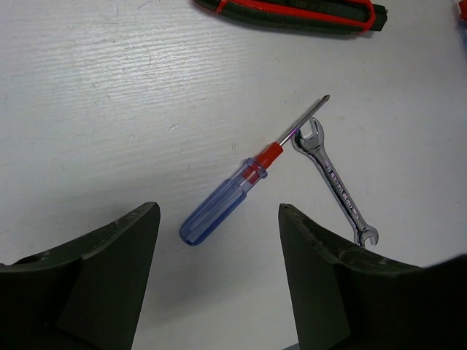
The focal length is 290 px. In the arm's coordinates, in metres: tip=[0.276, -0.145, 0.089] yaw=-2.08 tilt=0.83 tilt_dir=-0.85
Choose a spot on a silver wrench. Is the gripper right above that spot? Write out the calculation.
Silver wrench: at (310, 146)
Going straight down, the gripper lands at: (188, 188)
Error right in the picture ~ 0.104 m
Error up in the picture ~ 0.032 m
Picture right, in the arm's axes = (cos(yaw), sin(yaw)) = (cos(-2.08), sin(-2.08)) = (-0.487, -0.873)
Picture up, in the arm's axes = (-sin(yaw), cos(yaw)) = (0.873, -0.487)
Move = error right * picture right + error up * picture up = 0.104 * (-0.487, -0.873) + 0.032 * (0.873, -0.487) = (-0.023, -0.106) m
Goal = tip + move = (0.276, -0.145) + (-0.023, -0.106) = (0.253, -0.251) m
Length of the move = sqrt((-0.023)**2 + (-0.106)**2) = 0.108 m
Lined up (within 0.02 m)? 0.108 >= 0.02, so no
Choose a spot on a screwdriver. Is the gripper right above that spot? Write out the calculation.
Screwdriver: at (229, 195)
Going straight down, the gripper lands at: (188, 188)
Error right in the picture ~ 0.029 m
Error up in the picture ~ -0.005 m
Picture right, in the arm's axes = (cos(yaw), sin(yaw)) = (cos(-2.08), sin(-2.08)) = (-0.487, -0.873)
Picture up, in the arm's axes = (-sin(yaw), cos(yaw)) = (0.873, -0.487)
Move = error right * picture right + error up * picture up = 0.029 * (-0.487, -0.873) + (-0.005) * (0.873, -0.487) = (-0.018, -0.023) m
Goal = tip + move = (0.276, -0.145) + (-0.018, -0.023) = (0.258, -0.168) m
Length of the move = sqrt((-0.018)**2 + (-0.023)**2) = 0.029 m
Lined up (within 0.02 m)? 0.029 >= 0.02, so no
